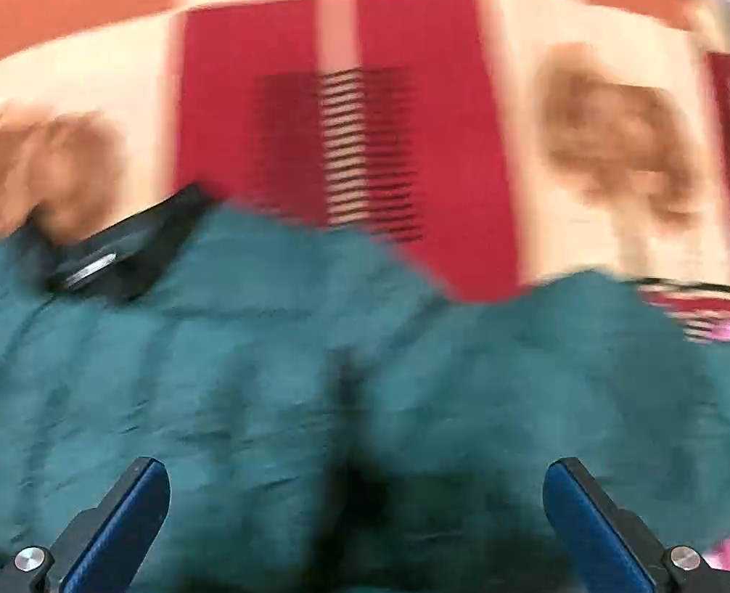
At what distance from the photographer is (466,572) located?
6.56 inches

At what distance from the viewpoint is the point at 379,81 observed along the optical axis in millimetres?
322

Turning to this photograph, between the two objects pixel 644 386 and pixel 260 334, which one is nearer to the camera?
pixel 644 386

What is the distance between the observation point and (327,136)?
32.2 centimetres

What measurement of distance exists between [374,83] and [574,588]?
35.0cm

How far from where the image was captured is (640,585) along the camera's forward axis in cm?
5.6

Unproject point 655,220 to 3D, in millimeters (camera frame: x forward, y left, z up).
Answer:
(332, -256, 72)

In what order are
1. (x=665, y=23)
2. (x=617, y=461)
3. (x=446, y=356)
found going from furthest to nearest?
(x=665, y=23) → (x=446, y=356) → (x=617, y=461)

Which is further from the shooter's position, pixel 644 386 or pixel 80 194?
pixel 80 194

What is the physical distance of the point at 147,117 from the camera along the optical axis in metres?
0.31

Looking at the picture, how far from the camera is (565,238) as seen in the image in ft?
1.10

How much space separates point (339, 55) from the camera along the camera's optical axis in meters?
0.32

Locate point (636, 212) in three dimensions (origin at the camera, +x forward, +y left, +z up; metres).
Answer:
(0.336, -0.236, 0.078)

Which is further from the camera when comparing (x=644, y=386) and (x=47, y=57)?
(x=47, y=57)

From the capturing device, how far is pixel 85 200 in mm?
302

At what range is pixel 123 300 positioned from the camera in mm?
246

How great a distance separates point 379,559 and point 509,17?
0.41 m

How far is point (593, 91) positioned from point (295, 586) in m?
0.43

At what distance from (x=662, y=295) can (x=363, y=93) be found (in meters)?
0.29

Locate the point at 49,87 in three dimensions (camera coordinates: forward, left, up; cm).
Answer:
(29.3, 27.5, 19.4)

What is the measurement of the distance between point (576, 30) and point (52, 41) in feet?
1.57

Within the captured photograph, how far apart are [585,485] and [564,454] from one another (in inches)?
3.56

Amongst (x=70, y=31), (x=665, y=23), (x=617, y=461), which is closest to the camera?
(x=617, y=461)
